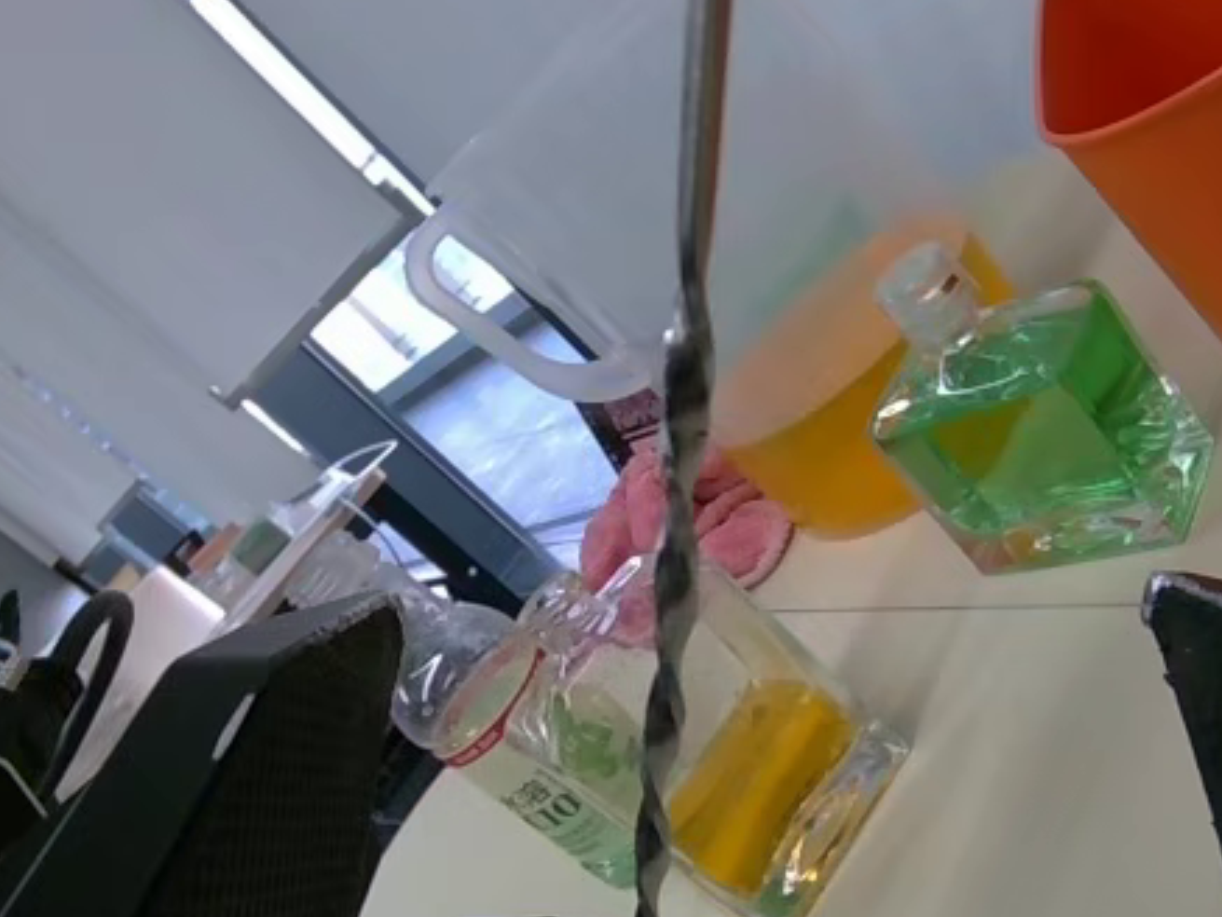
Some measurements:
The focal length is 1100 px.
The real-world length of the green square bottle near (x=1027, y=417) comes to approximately 133 millimetres.
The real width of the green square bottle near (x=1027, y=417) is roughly 93 millimetres.
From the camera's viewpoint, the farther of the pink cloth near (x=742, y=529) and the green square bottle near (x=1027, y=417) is the pink cloth.
